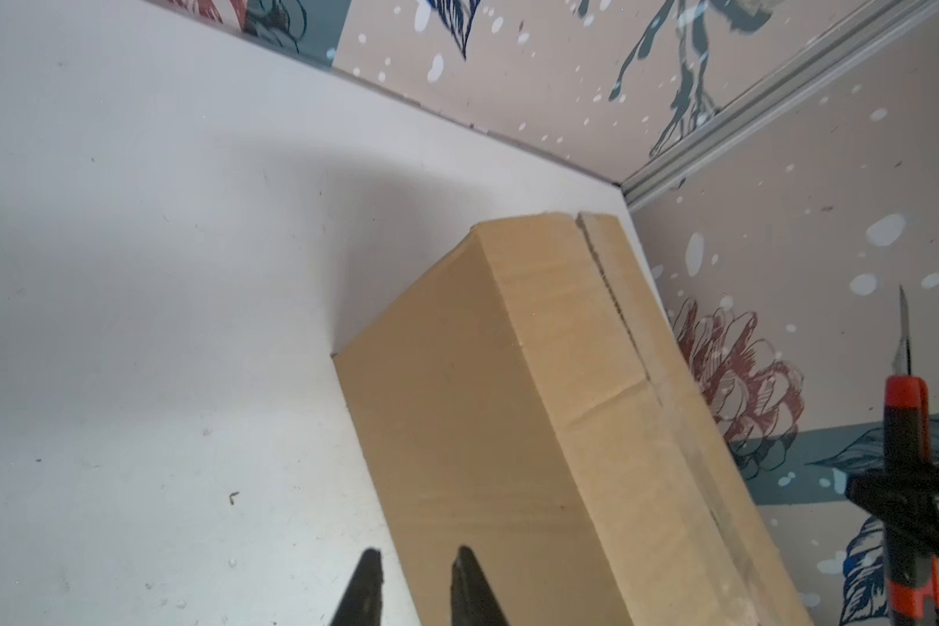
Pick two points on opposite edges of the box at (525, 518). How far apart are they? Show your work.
Real size ≈ 20.1 cm
Endpoints: (405, 576), (714, 428)
Size in pixels = √((714 - 405)² + (576 - 428)²) = 343 px
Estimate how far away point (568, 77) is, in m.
0.502
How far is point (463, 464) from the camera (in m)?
0.196
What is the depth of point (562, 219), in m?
0.191
